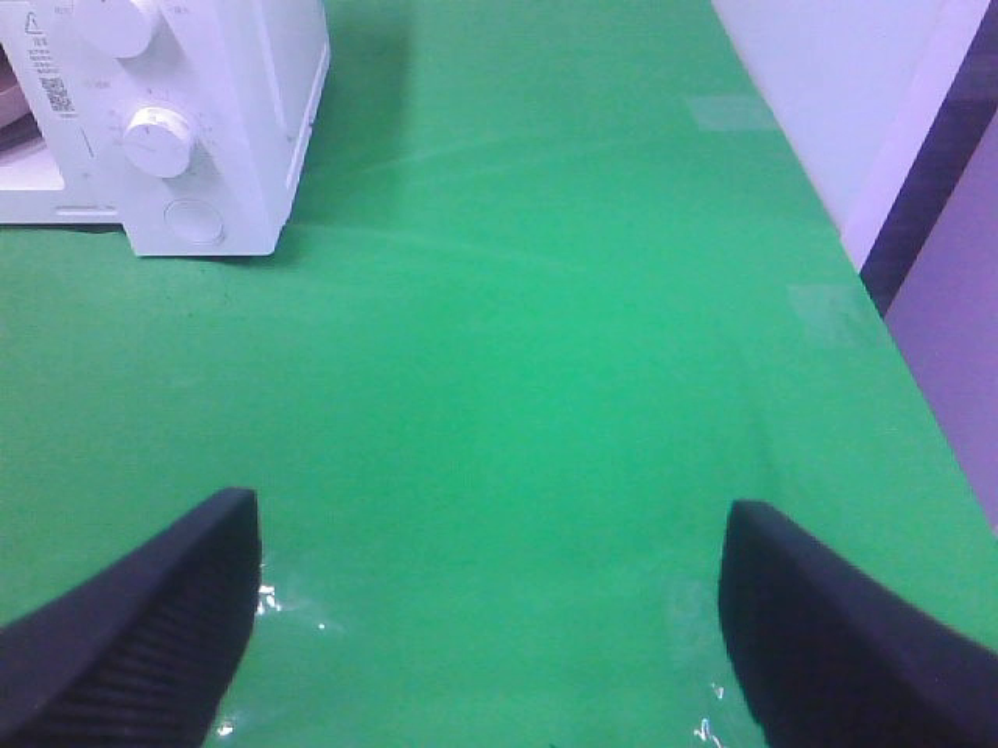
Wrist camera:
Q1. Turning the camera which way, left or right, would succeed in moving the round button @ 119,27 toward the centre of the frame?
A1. left

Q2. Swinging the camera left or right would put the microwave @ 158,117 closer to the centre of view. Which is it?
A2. left

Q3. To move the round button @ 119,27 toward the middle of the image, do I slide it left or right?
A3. right

